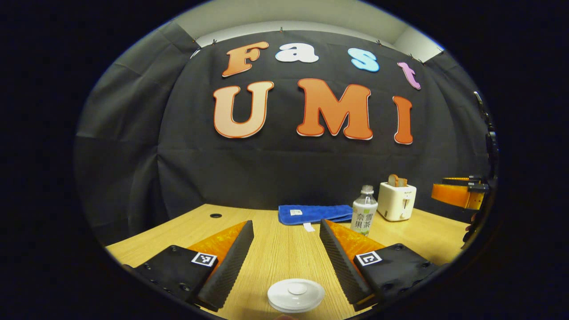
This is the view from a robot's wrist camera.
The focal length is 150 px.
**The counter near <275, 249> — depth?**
33.9 cm

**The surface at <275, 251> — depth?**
32.4 cm

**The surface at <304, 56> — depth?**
53.9 cm

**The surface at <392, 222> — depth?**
40.9 cm

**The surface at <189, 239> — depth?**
30.3 cm

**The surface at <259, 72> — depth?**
56.7 cm

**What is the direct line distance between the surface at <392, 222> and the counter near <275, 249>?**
47.3 cm

